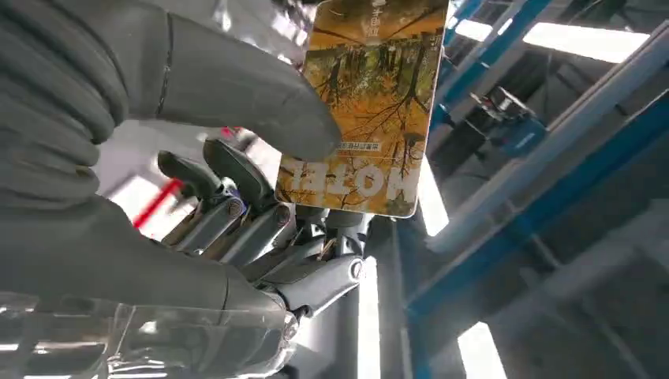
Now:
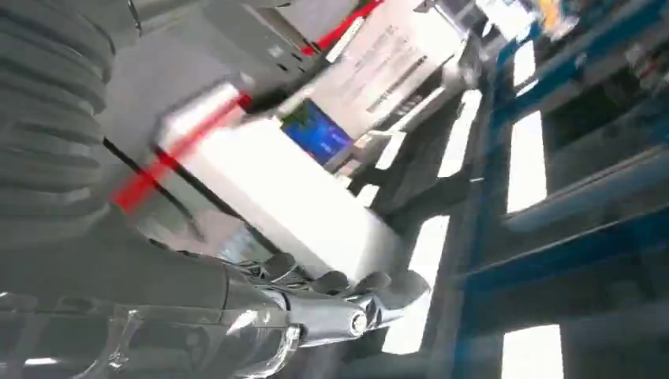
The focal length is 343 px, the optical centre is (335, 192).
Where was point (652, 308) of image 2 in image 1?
[550, 281]
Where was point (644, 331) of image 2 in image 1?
[551, 300]
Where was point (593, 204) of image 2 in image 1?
[487, 212]
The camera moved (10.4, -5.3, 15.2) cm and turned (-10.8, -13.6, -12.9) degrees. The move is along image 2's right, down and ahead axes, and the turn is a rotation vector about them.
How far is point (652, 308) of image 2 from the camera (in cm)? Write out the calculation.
In image 1: (550, 281)
Lens distortion: small
Without the rotation = (550, 281) rotated by (10.8, 13.6, 12.9) degrees = (646, 287)
Shift in y = 287 - 308 = -21 px
Pixels from centre = 287 - 192 = 95 px
Depth = (focal length * move down - pixels from centre * move ahead) / shift = (343 * (-5.3) - 95 * 15.2) / (-21) = (-1817.9 - 1444) / (-21) = -3261.9 / (-21) = 155.3 cm
